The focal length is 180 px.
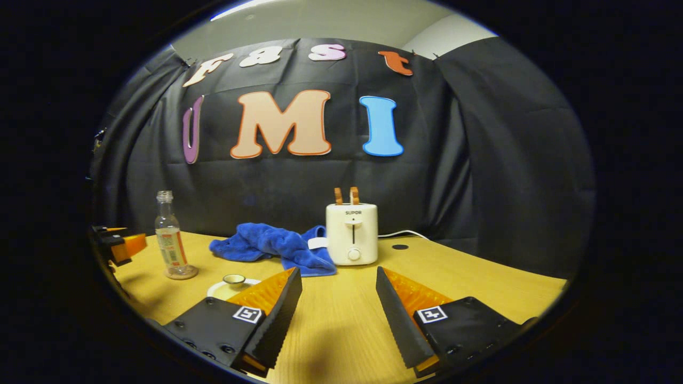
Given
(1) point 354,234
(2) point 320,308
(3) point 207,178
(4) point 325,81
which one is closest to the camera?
(2) point 320,308

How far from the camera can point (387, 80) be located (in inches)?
25.91

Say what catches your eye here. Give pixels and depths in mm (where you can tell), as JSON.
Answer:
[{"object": "toaster", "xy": [352, 233], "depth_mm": 400}, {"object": "bottle", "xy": [169, 238]}, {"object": "lidded teacup", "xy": [233, 282]}, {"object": "coaster", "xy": [180, 273]}]

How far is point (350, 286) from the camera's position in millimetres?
303

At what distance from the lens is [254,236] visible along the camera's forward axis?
0.424 metres

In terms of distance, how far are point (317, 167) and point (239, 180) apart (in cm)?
31.5

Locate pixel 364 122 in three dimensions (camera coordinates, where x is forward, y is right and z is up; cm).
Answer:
(64.0, 9.1, 34.0)

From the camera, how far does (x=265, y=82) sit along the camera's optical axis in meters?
0.570

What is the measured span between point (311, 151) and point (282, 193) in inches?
8.18

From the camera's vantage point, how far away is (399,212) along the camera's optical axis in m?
0.652

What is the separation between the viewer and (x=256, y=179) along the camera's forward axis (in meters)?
0.594

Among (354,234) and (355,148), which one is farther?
(355,148)

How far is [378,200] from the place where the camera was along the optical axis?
64.6 centimetres

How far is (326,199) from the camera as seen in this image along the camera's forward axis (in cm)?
64.0

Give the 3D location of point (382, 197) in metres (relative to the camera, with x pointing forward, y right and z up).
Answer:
(0.645, 0.155, -0.007)

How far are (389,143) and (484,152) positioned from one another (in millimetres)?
410

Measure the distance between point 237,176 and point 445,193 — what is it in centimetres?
84.0

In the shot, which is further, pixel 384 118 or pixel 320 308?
pixel 384 118
